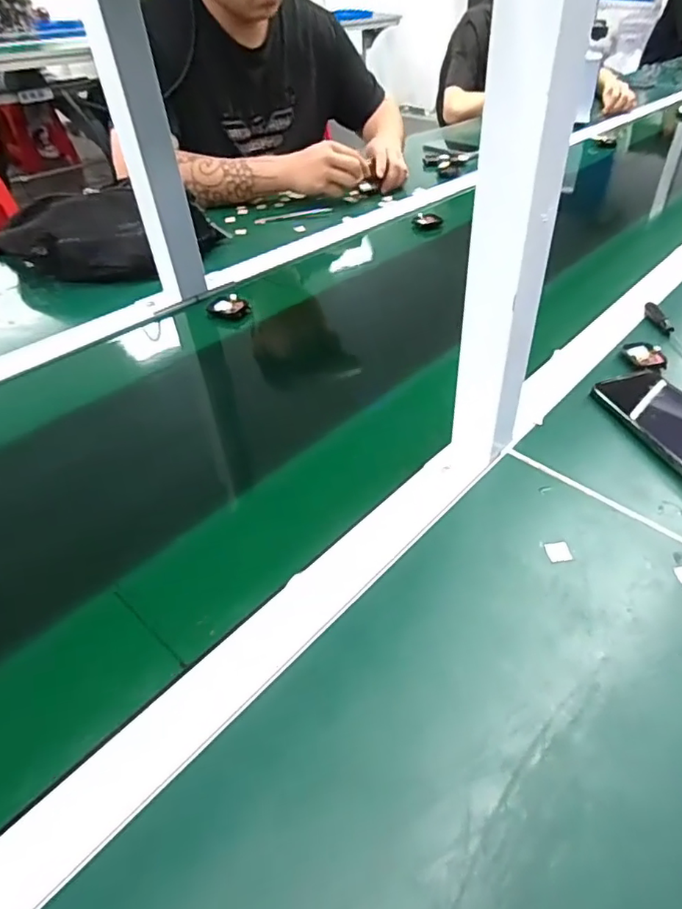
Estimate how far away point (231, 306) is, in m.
0.660
